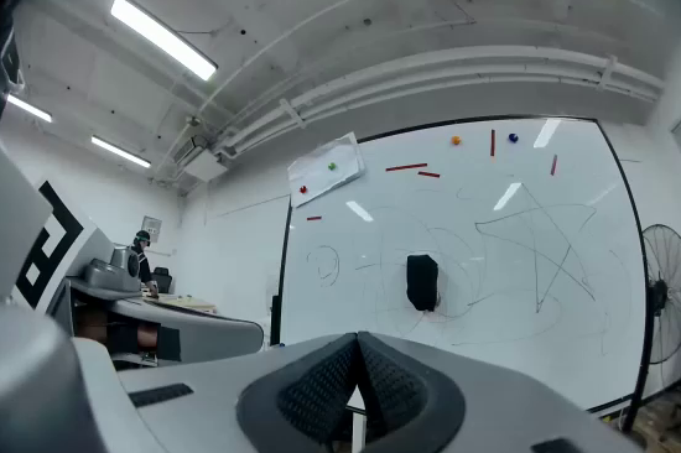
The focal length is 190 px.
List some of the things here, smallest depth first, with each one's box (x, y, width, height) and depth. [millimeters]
1. black whiteboard eraser: [406, 254, 32, 57]; 420 mm
2. white paper sheet: [288, 132, 77, 75]; 668 mm

